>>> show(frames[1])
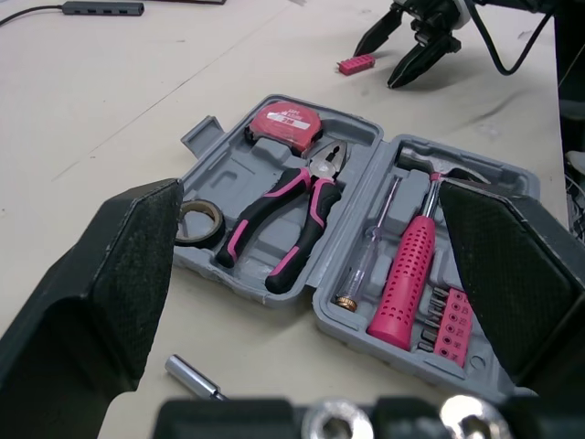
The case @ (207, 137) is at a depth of 0.32 m.
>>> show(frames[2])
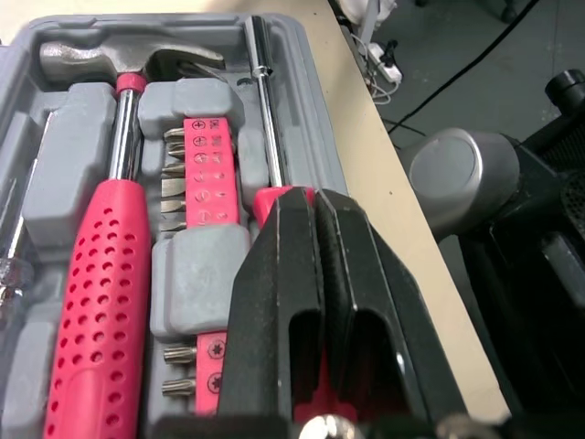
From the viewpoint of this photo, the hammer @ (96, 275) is 0.09 m away.
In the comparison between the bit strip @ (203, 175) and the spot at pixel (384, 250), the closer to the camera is the spot at pixel (384, 250).
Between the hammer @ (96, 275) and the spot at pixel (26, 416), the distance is 0.03 m.
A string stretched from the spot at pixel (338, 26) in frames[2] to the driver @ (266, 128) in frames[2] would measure 0.15 m.
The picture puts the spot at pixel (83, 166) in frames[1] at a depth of 0.32 m.
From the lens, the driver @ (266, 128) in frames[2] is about 0.13 m away.
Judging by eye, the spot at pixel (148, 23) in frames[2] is 0.15 m from the camera.
